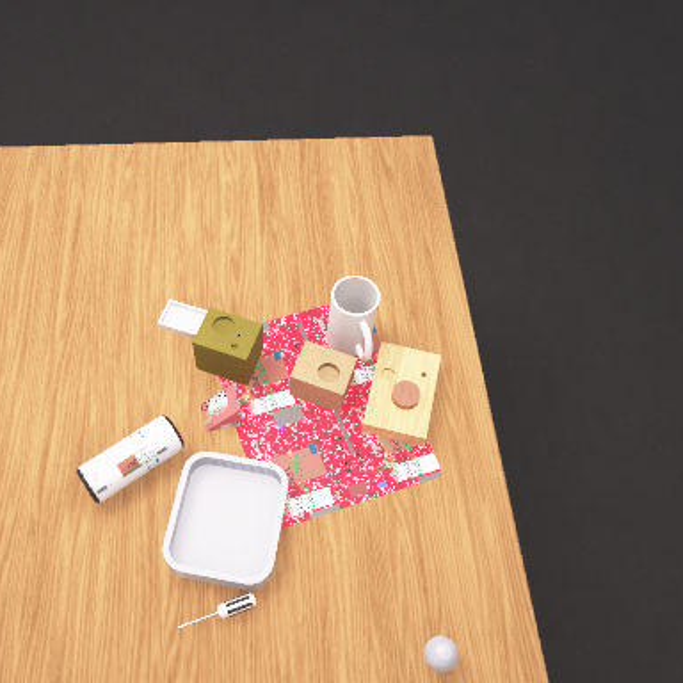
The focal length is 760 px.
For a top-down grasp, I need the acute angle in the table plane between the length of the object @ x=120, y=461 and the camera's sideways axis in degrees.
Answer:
39
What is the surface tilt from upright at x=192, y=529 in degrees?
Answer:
90
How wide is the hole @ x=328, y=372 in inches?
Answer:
1.2
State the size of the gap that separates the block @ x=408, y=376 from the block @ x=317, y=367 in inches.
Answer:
1.1
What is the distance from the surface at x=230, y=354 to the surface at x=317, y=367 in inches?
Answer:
4.7
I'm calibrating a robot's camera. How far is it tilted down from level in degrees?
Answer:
59
